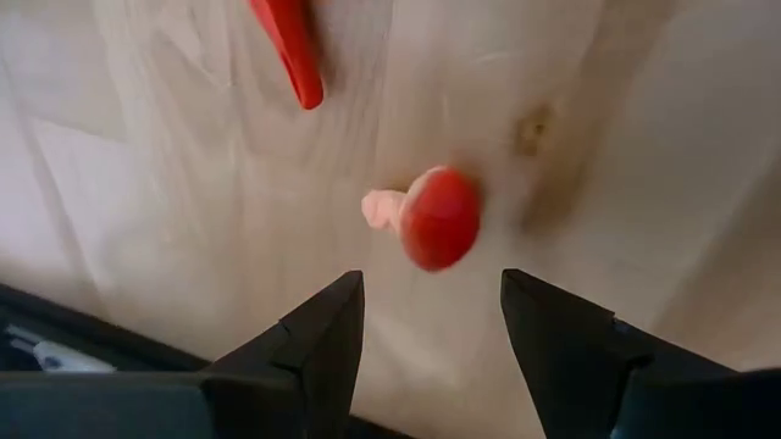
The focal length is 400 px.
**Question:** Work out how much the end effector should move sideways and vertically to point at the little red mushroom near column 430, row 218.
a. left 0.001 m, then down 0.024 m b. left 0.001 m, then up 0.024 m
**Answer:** b. left 0.001 m, then up 0.024 m

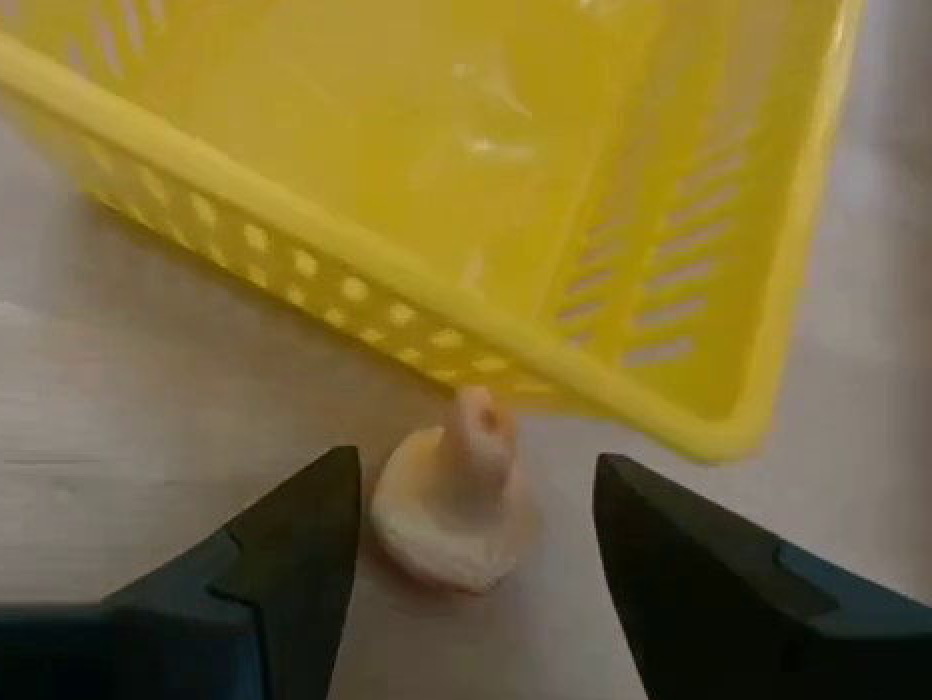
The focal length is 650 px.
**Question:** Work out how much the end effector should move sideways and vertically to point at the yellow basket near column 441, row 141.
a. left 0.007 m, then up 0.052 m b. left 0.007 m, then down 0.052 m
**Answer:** a. left 0.007 m, then up 0.052 m

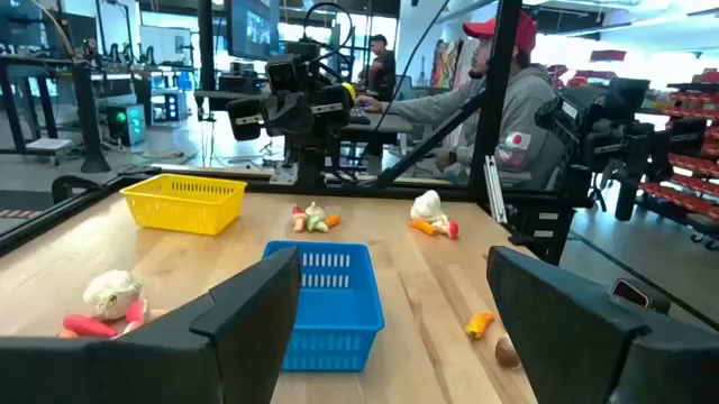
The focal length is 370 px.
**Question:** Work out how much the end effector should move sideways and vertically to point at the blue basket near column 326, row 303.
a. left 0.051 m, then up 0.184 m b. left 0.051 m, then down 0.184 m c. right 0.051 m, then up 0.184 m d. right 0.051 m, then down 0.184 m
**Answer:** b. left 0.051 m, then down 0.184 m

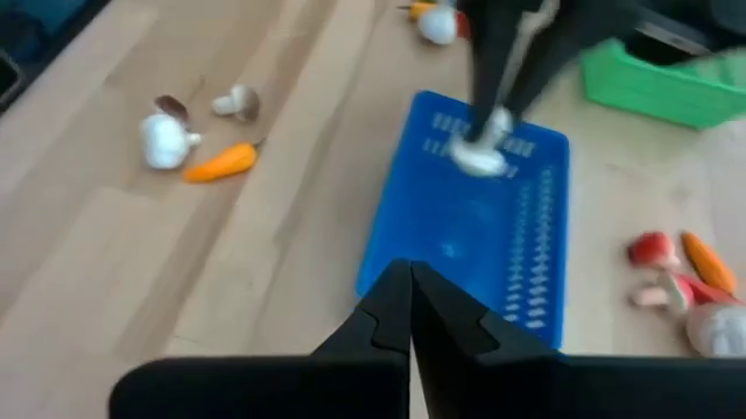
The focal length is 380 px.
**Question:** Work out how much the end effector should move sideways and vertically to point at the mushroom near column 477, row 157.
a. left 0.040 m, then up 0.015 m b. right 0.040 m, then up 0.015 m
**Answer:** b. right 0.040 m, then up 0.015 m

